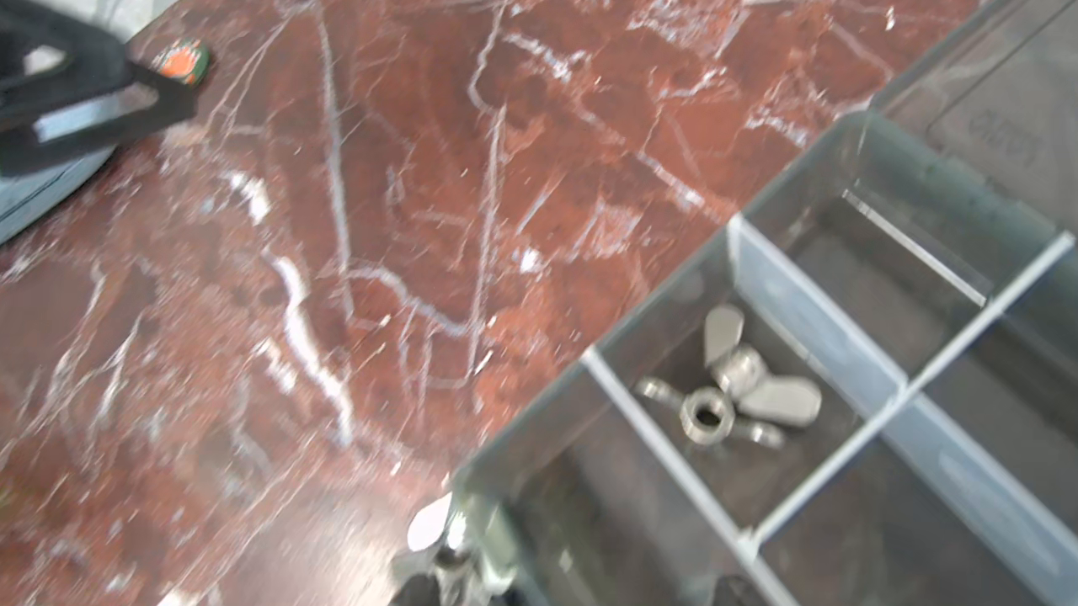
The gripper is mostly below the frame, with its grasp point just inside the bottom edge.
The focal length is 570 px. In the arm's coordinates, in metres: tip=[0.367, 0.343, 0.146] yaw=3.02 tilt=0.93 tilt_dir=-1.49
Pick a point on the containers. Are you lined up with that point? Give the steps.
Containers: pixel (916, 555)
Spot straight below the gripper: (659, 578)
Error right in the image ≈ 0.088 m
Error up in the image ≈ 0.007 m
Image right, in the arm's axes = (cos(yaw), sin(yaw)) = (cos(3.02), sin(3.02)) = (-0.993, 0.121)
Image up, in the arm's axes = (-sin(yaw), cos(yaw)) = (-0.121, -0.993)
Move = error right * image right + error up * image up = 0.088 * (-0.993, 0.121) + 0.007 * (-0.121, -0.993) = (-0.088, 0.004) m
New position = tip + move = (0.367, 0.343) + (-0.088, 0.004) = (0.279, 0.347) m
Distance to move = sqrt((-0.088)^2 + 0.004^2) = 0.088 m
Lined up (within 0.02 m)? 0.088 >= 0.02, so no
